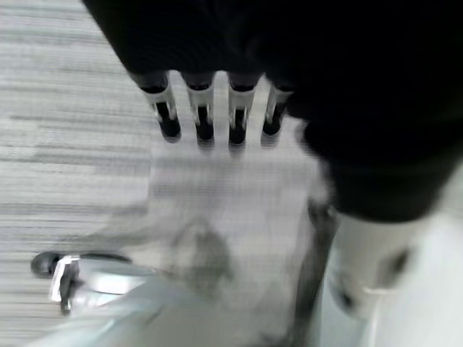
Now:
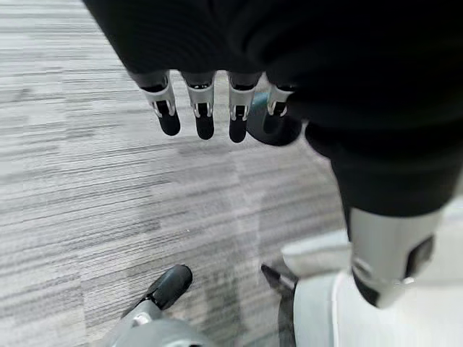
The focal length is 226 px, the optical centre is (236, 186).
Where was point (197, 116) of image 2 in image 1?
on the gripper
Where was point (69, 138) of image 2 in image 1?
hidden
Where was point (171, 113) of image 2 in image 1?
on the gripper
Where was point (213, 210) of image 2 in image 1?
hidden
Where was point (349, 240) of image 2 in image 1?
moved
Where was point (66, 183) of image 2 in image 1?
hidden
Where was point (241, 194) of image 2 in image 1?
hidden
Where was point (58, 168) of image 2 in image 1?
hidden
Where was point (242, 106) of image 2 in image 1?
on the gripper
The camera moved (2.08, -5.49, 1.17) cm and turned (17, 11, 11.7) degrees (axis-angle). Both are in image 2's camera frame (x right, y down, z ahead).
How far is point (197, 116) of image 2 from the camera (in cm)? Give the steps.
Match in image 1: it moves with the camera, so can't triangulate
Estimated depth ≈ 17.1 cm
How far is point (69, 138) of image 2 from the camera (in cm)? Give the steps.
Match in image 1: hidden, so can't triangulate
Estimated depth ≈ 62.2 cm
